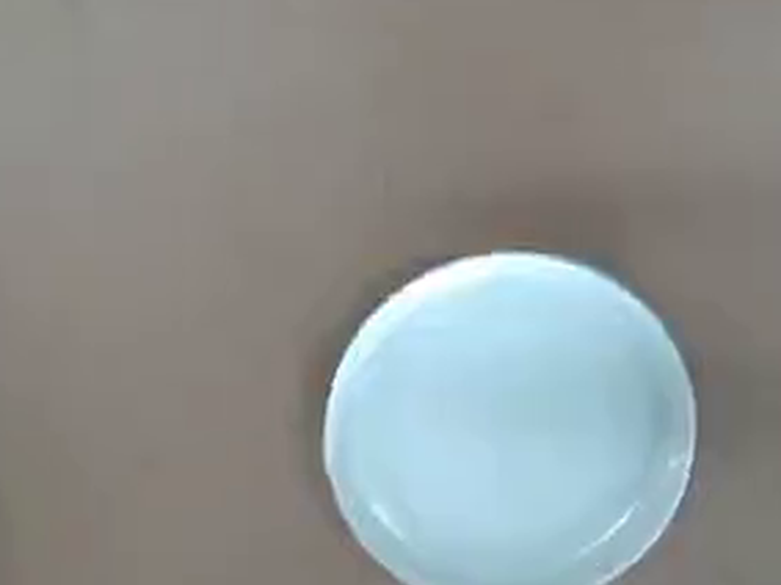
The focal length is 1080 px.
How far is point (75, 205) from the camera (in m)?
0.529
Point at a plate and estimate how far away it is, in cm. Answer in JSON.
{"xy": [509, 420], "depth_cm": 54.3}
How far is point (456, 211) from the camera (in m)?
0.530
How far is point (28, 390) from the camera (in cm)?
54.6
